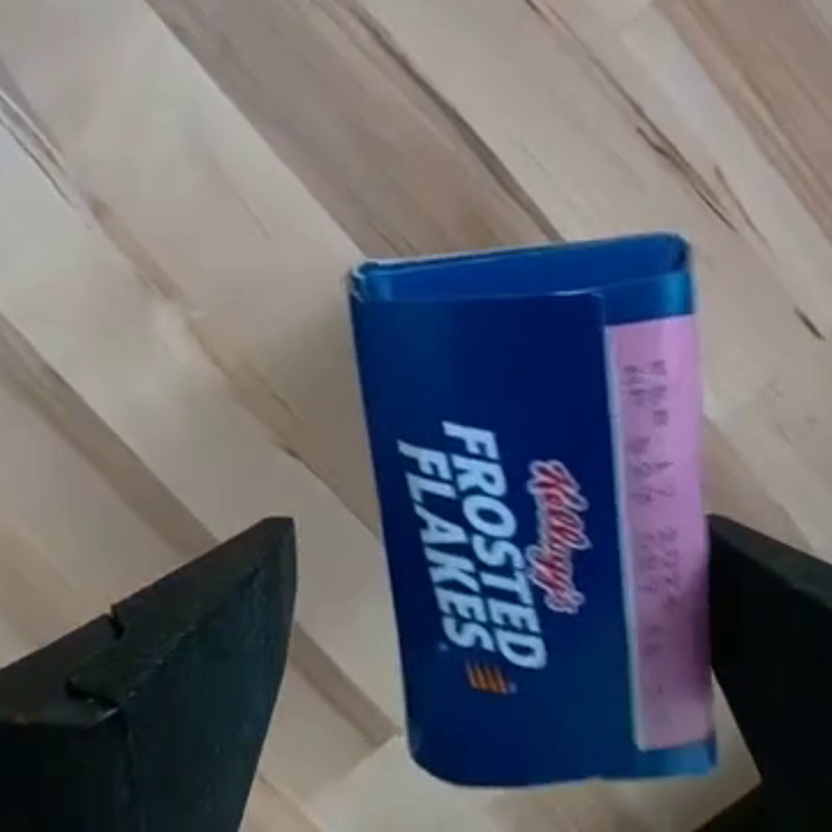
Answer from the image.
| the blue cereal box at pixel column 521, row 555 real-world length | 6.7 cm. |
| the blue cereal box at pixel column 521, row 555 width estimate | 3.9 cm. |
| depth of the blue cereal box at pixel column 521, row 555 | 9.1 cm. |
